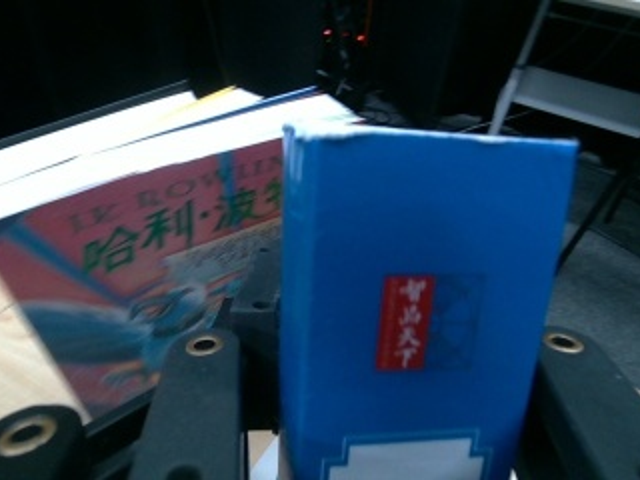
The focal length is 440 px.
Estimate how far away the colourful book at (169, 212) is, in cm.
20.2
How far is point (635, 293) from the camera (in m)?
1.342
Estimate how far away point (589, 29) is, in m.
1.584
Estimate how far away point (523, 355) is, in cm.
6.1
